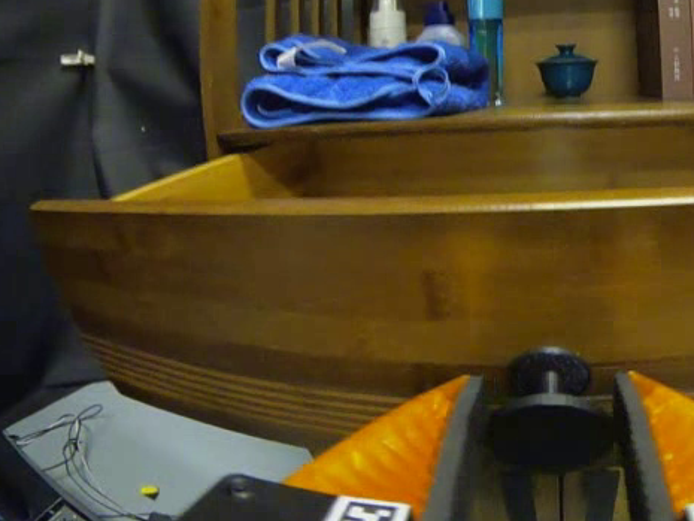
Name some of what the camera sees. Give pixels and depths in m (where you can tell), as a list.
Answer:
- grey floor (184, 463)
- small dark teal lidded cup (566, 69): 0.447 m
- folded blue towel (367, 81): 0.332 m
- tall teal bottle (485, 27): 0.446 m
- white pump bottle (387, 12): 0.489 m

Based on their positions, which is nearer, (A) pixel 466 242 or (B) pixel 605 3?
(A) pixel 466 242

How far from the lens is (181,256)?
18.5cm

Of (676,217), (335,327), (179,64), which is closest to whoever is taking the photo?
(676,217)

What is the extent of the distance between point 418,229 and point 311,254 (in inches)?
1.50

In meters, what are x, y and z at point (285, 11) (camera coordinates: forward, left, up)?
(0.464, 0.090, 0.290)

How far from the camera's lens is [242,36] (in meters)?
0.998

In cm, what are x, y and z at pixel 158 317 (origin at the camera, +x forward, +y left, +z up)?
(20.9, 8.8, -3.1)

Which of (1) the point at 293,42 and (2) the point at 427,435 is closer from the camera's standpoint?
(2) the point at 427,435

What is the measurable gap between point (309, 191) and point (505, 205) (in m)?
0.351

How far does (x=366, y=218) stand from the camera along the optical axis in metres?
0.145

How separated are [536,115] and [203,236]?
0.726 feet

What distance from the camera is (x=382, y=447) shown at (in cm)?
11.1

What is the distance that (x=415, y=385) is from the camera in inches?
6.56

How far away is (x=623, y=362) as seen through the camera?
13.4 cm

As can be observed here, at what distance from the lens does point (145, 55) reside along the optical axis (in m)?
1.108

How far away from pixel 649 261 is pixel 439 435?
0.261ft

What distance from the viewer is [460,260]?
0.139m
